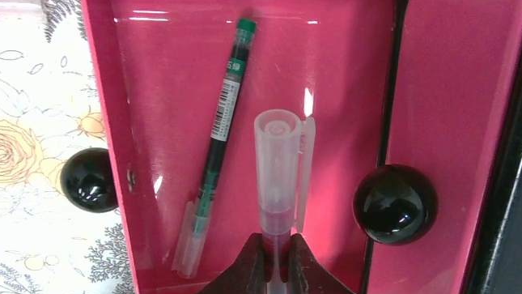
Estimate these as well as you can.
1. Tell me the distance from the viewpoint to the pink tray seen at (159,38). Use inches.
6.4
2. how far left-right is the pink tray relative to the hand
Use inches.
2.2 left
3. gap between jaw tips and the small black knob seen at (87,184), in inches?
3.5
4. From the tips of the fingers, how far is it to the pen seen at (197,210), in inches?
2.4
